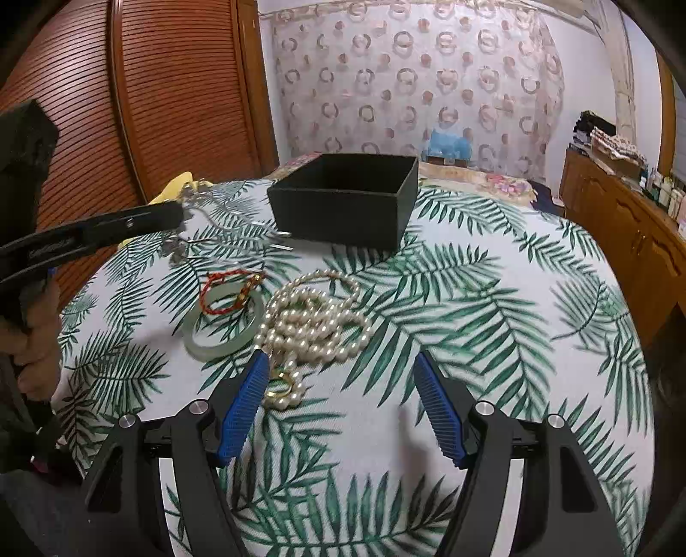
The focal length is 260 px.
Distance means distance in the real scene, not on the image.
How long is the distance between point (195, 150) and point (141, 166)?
0.290 m

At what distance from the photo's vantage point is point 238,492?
10.1 centimetres

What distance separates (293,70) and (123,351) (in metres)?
2.421

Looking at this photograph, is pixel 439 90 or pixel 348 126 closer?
pixel 439 90

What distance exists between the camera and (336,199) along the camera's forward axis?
216 mm

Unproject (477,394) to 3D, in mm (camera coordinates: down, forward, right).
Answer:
(61, 130, 79)

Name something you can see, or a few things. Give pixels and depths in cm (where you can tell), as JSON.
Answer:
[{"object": "pearl necklace", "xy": [313, 317]}, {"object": "jade bangle", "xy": [223, 341]}, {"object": "gold ring", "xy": [281, 384]}, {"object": "palm-leaf cloth", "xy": [472, 300], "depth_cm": 18.2}, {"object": "red cord bracelet", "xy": [223, 291]}]

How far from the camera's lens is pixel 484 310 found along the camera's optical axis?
17.4 cm

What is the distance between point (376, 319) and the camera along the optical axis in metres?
0.181

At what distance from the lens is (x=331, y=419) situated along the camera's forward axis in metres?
0.132

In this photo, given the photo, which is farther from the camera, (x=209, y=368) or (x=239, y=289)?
(x=239, y=289)

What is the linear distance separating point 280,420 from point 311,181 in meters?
0.269

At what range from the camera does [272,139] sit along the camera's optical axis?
2.103 m

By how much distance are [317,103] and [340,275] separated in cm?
223.9

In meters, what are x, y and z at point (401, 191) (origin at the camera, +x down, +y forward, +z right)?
(-0.081, 0.205, 0.049)

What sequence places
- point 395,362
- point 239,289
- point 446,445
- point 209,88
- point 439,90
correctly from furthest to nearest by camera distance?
1. point 439,90
2. point 209,88
3. point 239,289
4. point 395,362
5. point 446,445

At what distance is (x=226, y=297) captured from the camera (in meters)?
0.214

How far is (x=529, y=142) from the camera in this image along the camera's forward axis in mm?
1361
